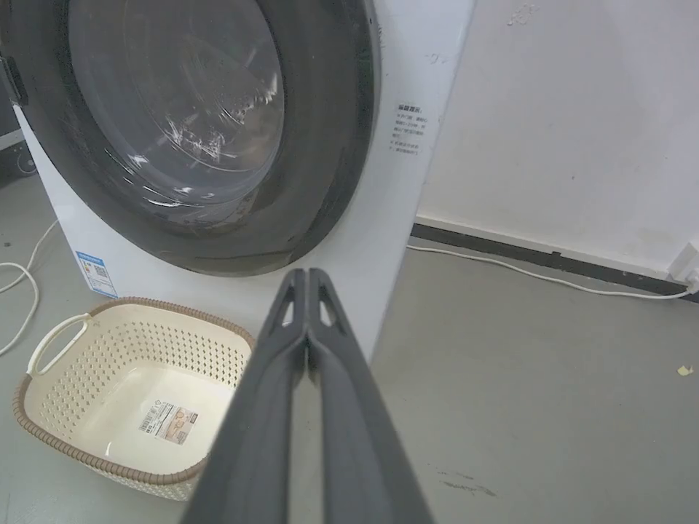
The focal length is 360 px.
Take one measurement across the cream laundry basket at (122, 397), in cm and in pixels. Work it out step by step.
Actual span: about 25.5 cm
Edge pixels: (93, 469), (162, 302)
Apparent span = sqrt((162 - 93)^2 + (469 - 302)^2) = 181 px
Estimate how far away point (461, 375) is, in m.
0.68
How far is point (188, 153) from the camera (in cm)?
50.4
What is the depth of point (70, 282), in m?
0.83
